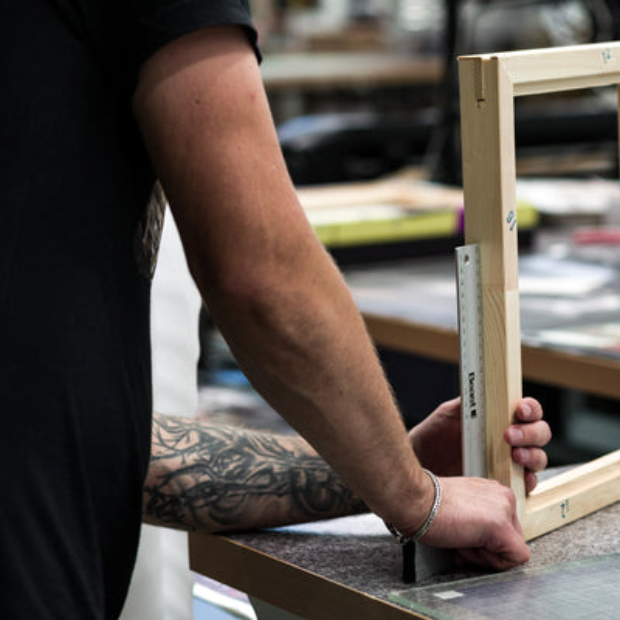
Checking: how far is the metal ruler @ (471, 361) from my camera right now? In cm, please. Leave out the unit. 209
